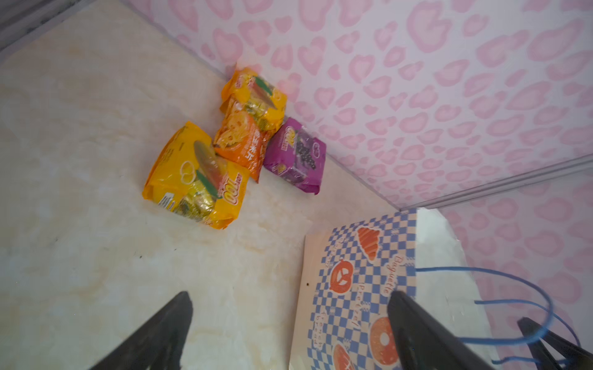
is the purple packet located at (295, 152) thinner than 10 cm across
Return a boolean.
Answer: false
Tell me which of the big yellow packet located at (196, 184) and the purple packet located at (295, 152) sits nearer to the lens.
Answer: the big yellow packet
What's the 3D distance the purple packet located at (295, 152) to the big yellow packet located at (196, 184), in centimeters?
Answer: 25.1 cm
